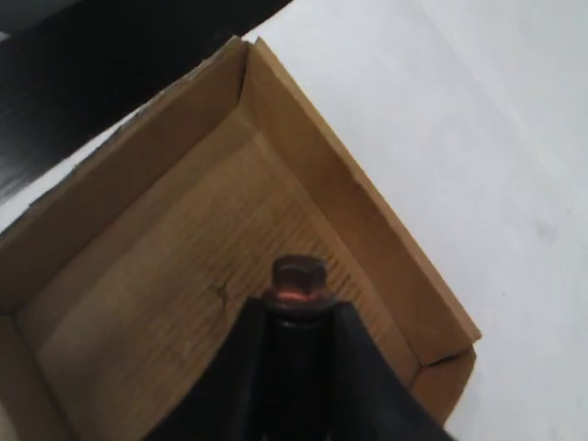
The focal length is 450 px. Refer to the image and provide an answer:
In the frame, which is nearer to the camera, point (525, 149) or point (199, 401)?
point (199, 401)

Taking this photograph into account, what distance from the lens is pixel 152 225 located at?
0.631 feet

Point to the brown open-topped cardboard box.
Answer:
[354, 216]

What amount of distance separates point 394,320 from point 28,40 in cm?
20.2

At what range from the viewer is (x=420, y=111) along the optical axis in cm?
23.3

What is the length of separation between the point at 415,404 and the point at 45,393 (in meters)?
0.146

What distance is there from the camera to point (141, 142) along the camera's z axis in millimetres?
167

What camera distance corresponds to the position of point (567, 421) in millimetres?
203

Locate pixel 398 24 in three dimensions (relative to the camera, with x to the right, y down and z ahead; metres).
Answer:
(0.055, -0.094, 0.243)

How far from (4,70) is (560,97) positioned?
0.896 feet

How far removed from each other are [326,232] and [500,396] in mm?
105

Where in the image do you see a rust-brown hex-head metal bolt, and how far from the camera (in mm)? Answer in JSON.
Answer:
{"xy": [297, 276], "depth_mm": 105}

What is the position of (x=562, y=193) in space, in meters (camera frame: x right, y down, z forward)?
(0.139, -0.004, 0.237)

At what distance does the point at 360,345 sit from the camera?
95mm

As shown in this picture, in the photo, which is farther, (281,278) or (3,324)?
(3,324)

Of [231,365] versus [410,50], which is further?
[410,50]

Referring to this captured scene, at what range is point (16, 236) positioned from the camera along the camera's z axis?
0.470 feet

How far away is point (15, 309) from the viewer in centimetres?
17.2

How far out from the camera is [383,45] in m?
0.238
